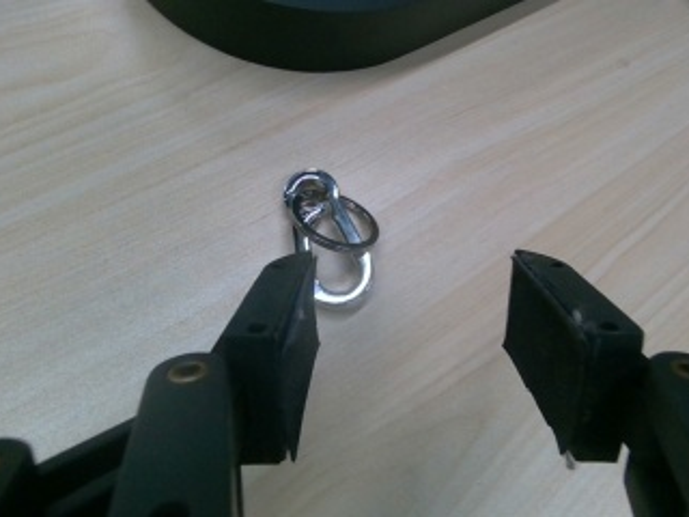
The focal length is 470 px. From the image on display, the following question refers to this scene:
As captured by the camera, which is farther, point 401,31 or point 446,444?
point 401,31

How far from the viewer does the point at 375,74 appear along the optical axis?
0.187 meters

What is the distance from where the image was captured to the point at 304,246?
155 mm

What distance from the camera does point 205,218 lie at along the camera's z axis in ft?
0.506

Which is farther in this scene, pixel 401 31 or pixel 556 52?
pixel 556 52

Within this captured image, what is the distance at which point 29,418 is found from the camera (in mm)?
127

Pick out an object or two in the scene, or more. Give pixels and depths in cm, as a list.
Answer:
- clip (332,244): 14.9 cm
- black oval tray (343,22): 16.0 cm

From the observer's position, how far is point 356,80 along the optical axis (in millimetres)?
184

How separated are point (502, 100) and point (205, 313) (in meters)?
0.147

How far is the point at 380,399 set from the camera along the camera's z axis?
5.67 inches

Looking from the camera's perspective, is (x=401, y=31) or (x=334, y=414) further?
(x=401, y=31)

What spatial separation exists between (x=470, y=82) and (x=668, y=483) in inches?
6.69

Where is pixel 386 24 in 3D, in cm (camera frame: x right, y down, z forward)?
(1.5, -8.5, 16.8)

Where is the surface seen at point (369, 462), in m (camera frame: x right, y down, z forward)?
(0.007, 0.060, 0.137)

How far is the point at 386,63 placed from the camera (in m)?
0.189

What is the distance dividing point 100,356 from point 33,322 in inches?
0.82

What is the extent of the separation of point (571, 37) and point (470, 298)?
0.146 metres

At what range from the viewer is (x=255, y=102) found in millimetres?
172
